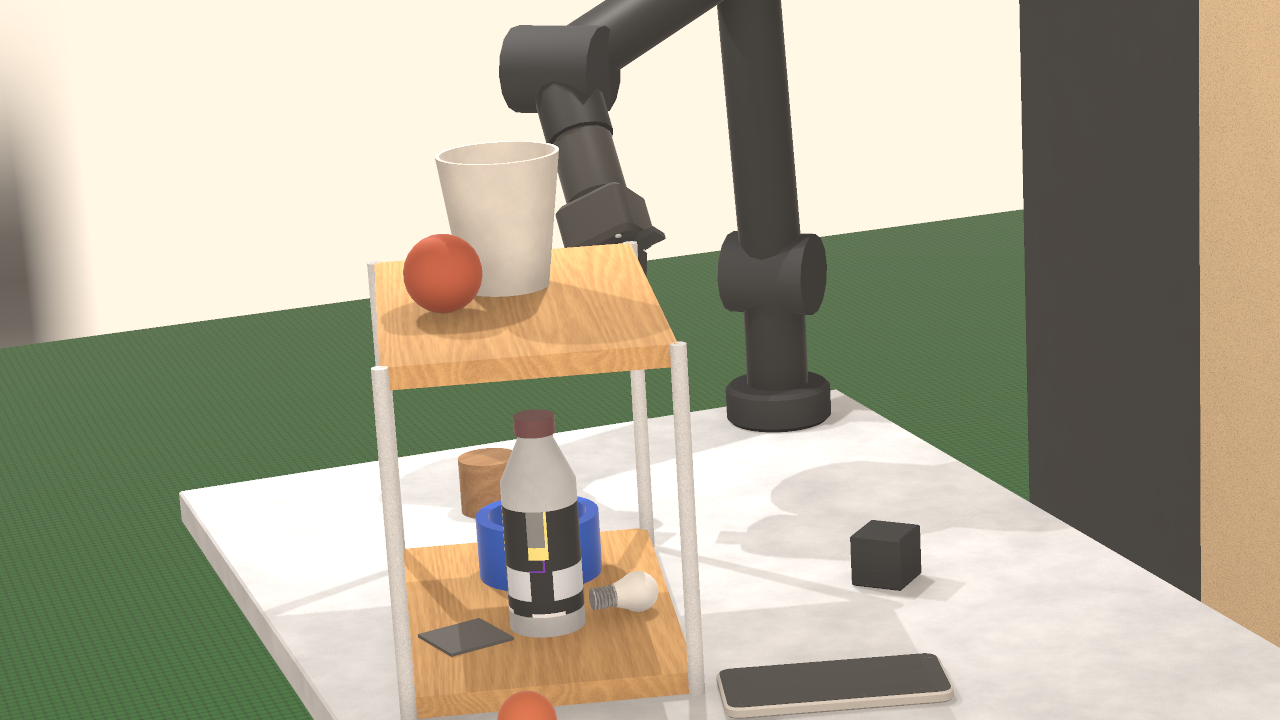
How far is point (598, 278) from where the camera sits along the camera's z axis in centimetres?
204.0

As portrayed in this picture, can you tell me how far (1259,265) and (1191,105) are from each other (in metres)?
0.418

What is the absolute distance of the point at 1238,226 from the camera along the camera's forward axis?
3002 mm

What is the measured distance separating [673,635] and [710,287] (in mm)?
4683

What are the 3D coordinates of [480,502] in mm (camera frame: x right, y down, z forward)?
(-134, 120, 2305)

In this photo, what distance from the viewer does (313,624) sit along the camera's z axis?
6.838ft

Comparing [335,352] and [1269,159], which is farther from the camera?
[335,352]

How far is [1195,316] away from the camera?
11.145 feet

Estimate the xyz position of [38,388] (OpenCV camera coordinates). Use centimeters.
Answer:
(-133.6, 6.3, 607.6)

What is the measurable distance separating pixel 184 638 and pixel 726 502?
2.342m

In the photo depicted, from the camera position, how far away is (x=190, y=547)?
4.937 m

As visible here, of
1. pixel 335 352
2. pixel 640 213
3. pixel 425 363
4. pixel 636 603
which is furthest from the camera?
pixel 335 352

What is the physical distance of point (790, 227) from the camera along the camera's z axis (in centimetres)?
247.6

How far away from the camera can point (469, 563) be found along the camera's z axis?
2.152m

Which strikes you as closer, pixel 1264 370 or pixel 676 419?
pixel 676 419

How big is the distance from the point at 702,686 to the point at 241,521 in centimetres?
59.0

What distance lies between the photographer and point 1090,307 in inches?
143.84

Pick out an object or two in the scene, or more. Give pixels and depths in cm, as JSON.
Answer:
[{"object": "cube", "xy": [885, 555], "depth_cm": 207.9}, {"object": "cylinder", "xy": [481, 478], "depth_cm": 229.9}]
